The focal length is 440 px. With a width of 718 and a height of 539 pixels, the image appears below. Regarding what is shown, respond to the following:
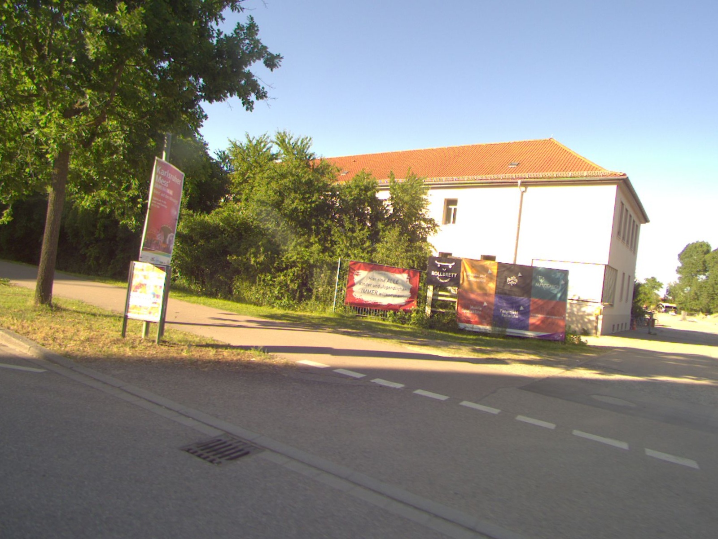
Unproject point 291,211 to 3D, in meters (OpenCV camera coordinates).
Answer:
(-2.64, -2.21, 17.73)

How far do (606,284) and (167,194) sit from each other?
23691 millimetres

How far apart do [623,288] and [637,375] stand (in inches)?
849

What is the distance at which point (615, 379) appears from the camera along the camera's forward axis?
9.48 m

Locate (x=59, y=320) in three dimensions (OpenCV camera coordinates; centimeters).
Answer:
(-549, 91, 833)

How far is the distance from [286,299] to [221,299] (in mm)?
3834

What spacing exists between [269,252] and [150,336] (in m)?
8.38

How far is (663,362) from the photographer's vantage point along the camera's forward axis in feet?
46.4

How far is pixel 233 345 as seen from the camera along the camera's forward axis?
8.42 meters

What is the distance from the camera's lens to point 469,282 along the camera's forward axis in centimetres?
1582

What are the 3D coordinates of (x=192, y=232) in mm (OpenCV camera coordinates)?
(-6983, -1496, 18954)

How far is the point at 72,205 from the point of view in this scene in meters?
19.9

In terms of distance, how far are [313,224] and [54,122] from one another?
419 inches

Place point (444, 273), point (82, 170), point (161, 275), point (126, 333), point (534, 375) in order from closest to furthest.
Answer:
point (161, 275)
point (126, 333)
point (534, 375)
point (82, 170)
point (444, 273)

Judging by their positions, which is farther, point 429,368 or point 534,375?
point 534,375

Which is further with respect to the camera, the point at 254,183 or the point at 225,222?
the point at 254,183

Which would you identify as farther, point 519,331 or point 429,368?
point 519,331

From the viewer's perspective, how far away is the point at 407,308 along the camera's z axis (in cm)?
1561

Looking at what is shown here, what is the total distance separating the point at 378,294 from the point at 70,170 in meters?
9.35

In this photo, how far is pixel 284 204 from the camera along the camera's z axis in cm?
1838

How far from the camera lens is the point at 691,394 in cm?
871

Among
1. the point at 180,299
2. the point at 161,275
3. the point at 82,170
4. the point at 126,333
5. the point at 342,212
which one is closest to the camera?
the point at 161,275

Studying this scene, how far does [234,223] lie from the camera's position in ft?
62.0
